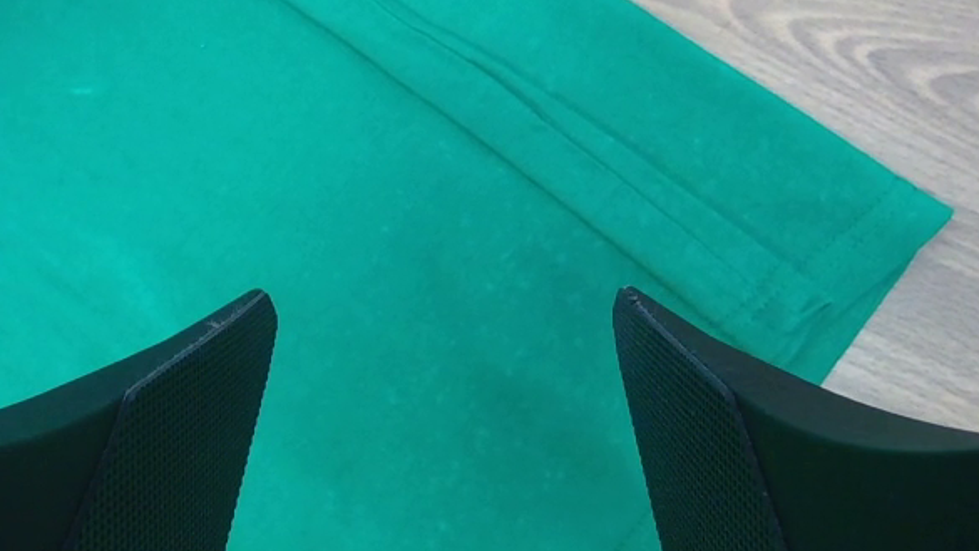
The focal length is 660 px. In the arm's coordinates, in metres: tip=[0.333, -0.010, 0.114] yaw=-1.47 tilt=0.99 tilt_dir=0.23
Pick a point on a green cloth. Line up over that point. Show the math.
Green cloth: at (240, 54)
Going straight down, the gripper lands at: (500, 298)
Gap right in the picture ≈ -0.107 m
Gap up in the picture ≈ 0.101 m
Picture right, in the arm's axes = (cos(yaw), sin(yaw)) = (cos(-1.47), sin(-1.47)) = (0.101, -0.995)
Picture up, in the arm's axes = (-sin(yaw), cos(yaw)) = (0.995, 0.101)
Move = gap right * picture right + gap up * picture up = -0.107 * (0.101, -0.995) + 0.101 * (0.995, 0.101) = (0.090, 0.117) m
Goal = tip + move = (0.333, -0.010) + (0.090, 0.117) = (0.423, 0.107) m
Distance to move = sqrt(0.090^2 + 0.117^2) = 0.148 m
Lined up to begin with (within 0.02 m)? 0.148 >= 0.02, so no
